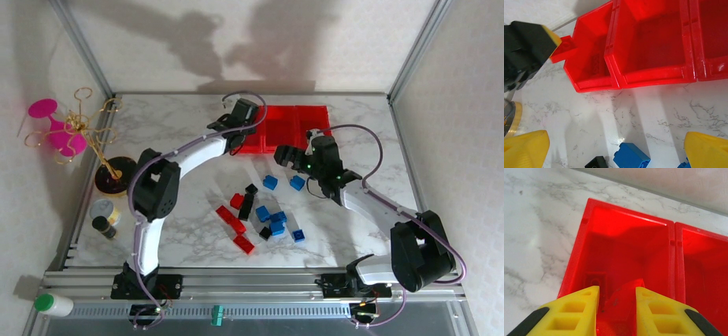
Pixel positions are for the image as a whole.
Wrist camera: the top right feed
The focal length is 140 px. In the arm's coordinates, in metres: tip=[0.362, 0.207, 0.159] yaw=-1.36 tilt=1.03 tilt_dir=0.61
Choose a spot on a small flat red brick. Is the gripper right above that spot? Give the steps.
Small flat red brick: pixel (564, 47)
Going straight down, the gripper lands at: (671, 148)
Gap right in the image ≈ -0.101 m
Gap up in the image ≈ 0.137 m
Image right, in the arm's axes = (cos(yaw), sin(yaw)) = (cos(-1.36), sin(-1.36)) = (0.209, -0.978)
Image up, in the arm's axes = (-sin(yaw), cos(yaw)) = (0.978, 0.209)
Move = gap right × image right + gap up × image up = -0.101 × (0.209, -0.978) + 0.137 × (0.978, 0.209) = (0.113, 0.127) m
New position = tip + move = (0.362, 0.207) + (0.113, 0.127) = (0.475, 0.334) m
Distance to move = √(0.113² + 0.127²) = 0.170 m
Lined up (within 0.02 m)? 0.170 ≥ 0.02, so no
